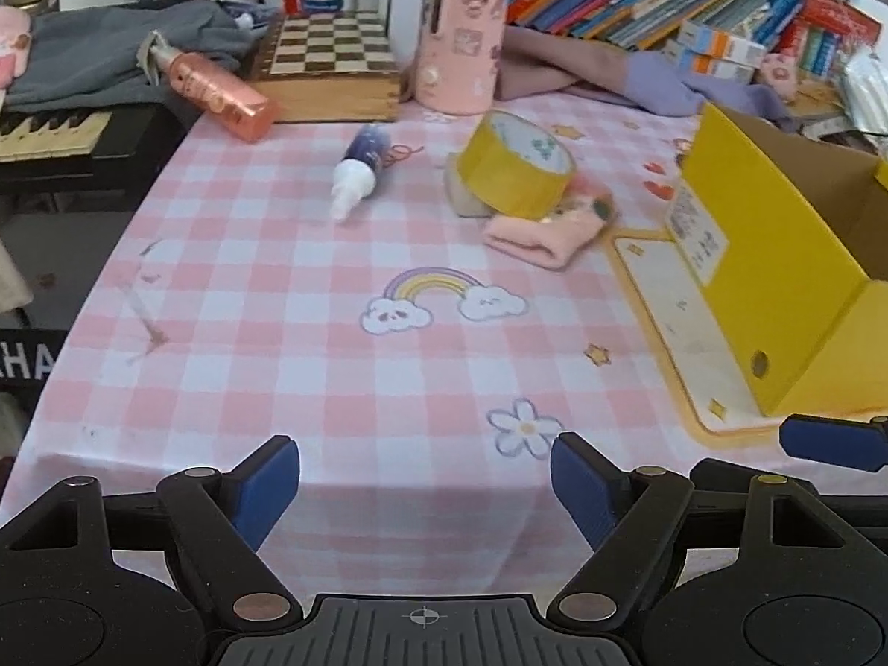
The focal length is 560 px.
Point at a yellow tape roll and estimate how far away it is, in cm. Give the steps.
Pixel: (509, 164)
Endpoints: (470, 139), (562, 195)
Size in the image = √((562 - 470)² + (195 - 139)²) = 108 px
Physical size ≈ 7.6 cm
Distance = focal length × physical size / size in the image = 560 × 7.6 / 108 = 39.4 cm
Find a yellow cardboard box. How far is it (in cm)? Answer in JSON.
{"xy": [840, 288], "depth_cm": 23.6}
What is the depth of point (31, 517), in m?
0.070
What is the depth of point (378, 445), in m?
0.262
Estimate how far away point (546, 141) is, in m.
0.425
